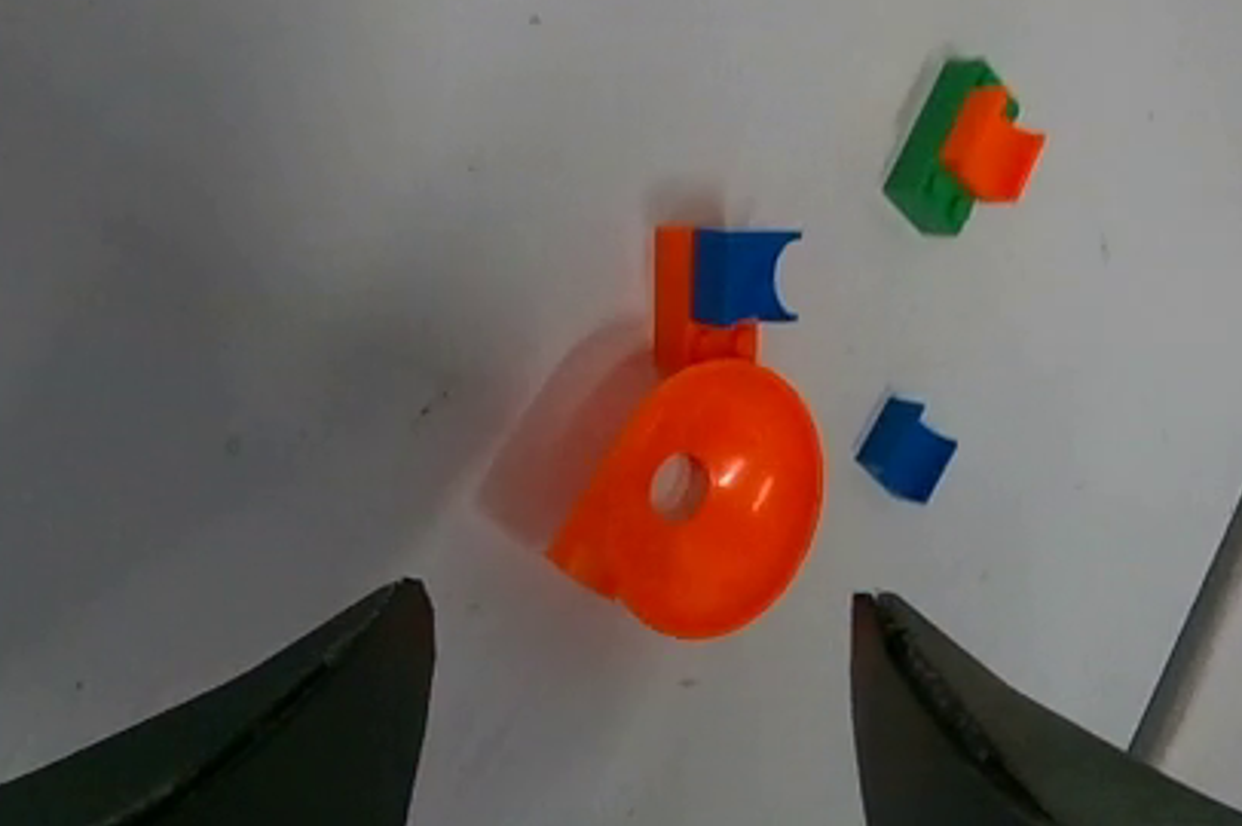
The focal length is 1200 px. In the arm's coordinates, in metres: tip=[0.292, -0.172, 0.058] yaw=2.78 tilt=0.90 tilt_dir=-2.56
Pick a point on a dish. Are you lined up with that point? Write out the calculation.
Dish: at (695, 497)
Going straight down, the gripper lands at: (456, 532)
Error right in the image ≈ 0.037 m
Error up in the image ≈ 0.003 m
Image right, in the arm's axes = (cos(yaw), sin(yaw)) = (cos(2.78), sin(2.78)) = (-0.935, 0.354)
Image up, in the arm's axes = (-sin(yaw), cos(yaw)) = (-0.354, -0.935)
Move = error right × image right + error up × image up = 0.037 × (-0.935, 0.354) + 0.003 × (-0.354, -0.935) = (-0.036, 0.010) m
Target = tip + move = (0.292, -0.172) + (-0.036, 0.010) = (0.256, -0.162) m
Length of the move = √((-0.036)² + 0.010²) = 0.037 m
Lined up (within 0.02 m)? 0.037 ≥ 0.02, so no
